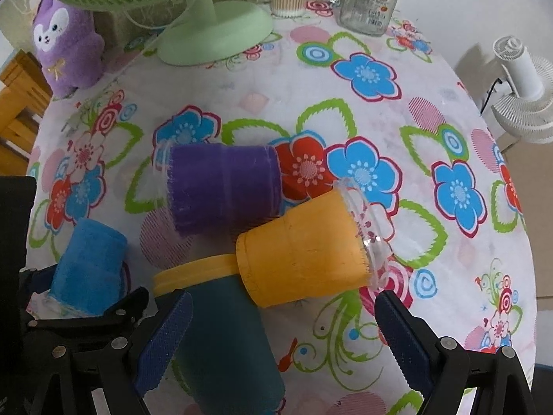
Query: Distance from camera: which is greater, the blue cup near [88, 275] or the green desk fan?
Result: green desk fan
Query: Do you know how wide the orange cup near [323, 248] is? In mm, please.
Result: 57
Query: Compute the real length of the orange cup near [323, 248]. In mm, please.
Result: 83
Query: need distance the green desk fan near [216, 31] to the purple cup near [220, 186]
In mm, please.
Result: 259
